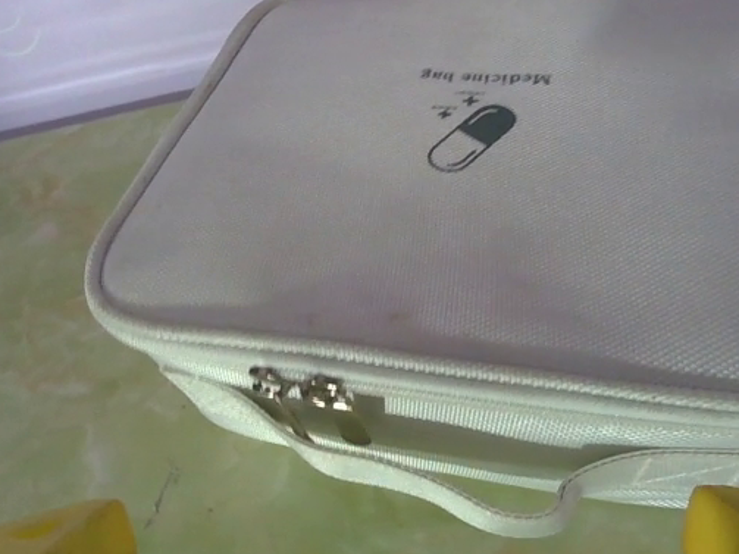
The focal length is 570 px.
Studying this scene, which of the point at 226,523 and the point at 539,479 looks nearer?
the point at 539,479

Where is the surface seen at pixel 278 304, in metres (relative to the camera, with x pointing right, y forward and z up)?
(-0.027, 0.172, -0.008)

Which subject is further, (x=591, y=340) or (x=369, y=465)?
(x=369, y=465)

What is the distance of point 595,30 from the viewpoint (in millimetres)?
238

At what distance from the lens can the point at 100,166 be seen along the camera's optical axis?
402 mm

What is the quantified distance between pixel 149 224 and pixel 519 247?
12.9 centimetres

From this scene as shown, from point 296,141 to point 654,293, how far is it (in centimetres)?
14.0

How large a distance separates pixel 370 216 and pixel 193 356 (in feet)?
0.236

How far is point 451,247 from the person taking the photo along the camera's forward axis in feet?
0.576

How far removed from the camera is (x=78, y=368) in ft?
0.964

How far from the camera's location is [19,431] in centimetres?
27.6

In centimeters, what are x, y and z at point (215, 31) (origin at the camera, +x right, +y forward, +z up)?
(-11.1, 42.1, 17.6)

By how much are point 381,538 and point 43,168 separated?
0.355 meters

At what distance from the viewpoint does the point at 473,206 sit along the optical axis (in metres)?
0.187

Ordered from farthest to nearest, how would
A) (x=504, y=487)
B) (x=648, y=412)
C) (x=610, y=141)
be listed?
(x=504, y=487) → (x=610, y=141) → (x=648, y=412)

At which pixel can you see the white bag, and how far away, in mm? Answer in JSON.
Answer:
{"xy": [510, 194], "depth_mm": 187}

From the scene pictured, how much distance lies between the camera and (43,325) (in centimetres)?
31.8

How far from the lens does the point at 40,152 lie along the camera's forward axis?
16.79 inches
